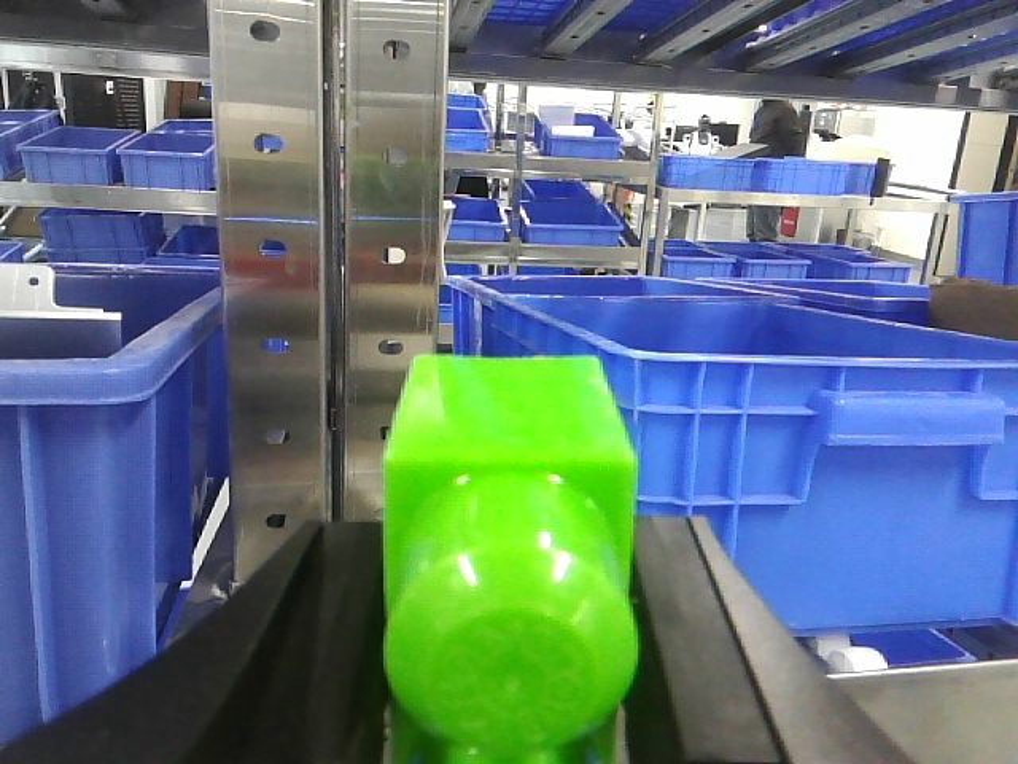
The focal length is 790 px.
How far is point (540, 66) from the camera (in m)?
1.14
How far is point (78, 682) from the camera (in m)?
0.33
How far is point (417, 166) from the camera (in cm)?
38.7
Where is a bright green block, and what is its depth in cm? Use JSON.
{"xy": [511, 462], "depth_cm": 9.0}
